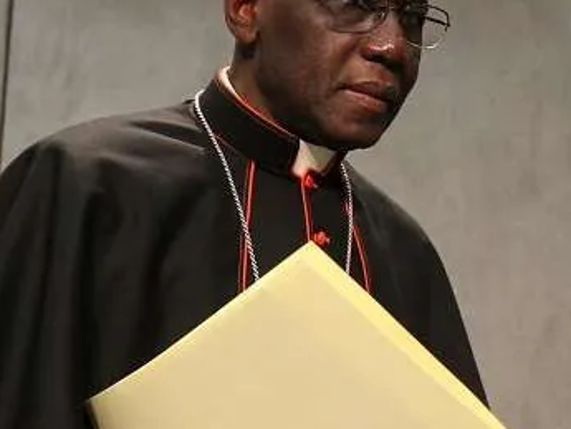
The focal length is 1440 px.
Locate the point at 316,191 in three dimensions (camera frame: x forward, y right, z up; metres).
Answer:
(1.96, 0.04, 0.03)

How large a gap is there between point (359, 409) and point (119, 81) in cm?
205

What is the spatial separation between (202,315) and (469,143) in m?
1.73

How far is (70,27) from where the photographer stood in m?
3.40

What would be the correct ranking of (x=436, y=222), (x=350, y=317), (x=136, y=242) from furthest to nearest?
(x=436, y=222) > (x=136, y=242) > (x=350, y=317)

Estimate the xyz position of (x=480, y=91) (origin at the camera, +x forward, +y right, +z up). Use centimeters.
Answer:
(337, 46, 29)

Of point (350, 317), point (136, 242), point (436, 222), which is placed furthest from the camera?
point (436, 222)

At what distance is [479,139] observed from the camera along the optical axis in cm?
334

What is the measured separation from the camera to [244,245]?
182 centimetres

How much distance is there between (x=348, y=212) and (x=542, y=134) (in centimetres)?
147

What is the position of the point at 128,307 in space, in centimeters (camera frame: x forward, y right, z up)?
(167, -18, -11)

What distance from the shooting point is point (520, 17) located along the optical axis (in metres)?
3.42

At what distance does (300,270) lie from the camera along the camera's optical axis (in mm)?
1419

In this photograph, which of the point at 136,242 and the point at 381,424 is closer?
the point at 381,424

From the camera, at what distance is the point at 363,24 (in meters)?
1.80

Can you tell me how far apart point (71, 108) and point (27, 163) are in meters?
1.63

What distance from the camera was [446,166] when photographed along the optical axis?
333 centimetres

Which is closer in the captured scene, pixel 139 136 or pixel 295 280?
pixel 295 280

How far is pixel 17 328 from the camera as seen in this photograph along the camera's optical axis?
164 cm

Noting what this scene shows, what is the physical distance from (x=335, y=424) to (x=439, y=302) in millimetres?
662

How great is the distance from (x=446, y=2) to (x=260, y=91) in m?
1.62

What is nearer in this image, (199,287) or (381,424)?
(381,424)

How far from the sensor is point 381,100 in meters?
1.79
